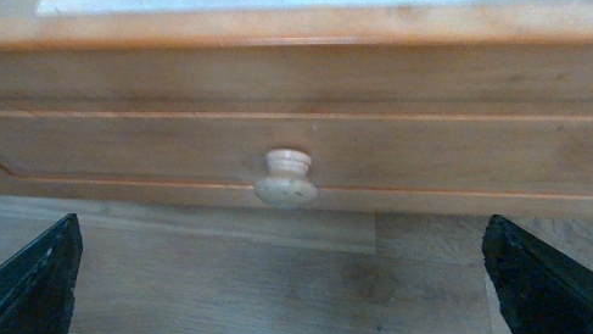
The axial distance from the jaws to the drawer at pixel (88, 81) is 0.07 m.
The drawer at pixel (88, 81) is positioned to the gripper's left.
